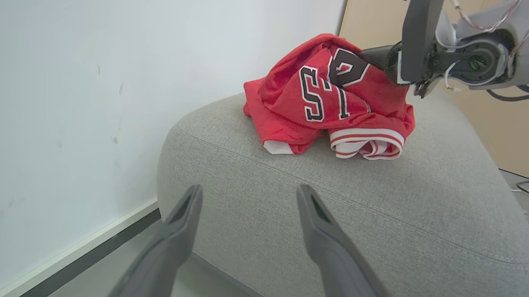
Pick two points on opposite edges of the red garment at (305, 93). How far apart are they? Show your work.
True span ≈ 21.6 cm
Edges: (245, 90), (404, 99)
Apparent span = sqrt((404 - 245)^2 + (99 - 90)^2) = 159 px
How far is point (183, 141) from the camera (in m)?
0.371
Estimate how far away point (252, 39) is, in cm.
68.3
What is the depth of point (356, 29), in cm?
104.2
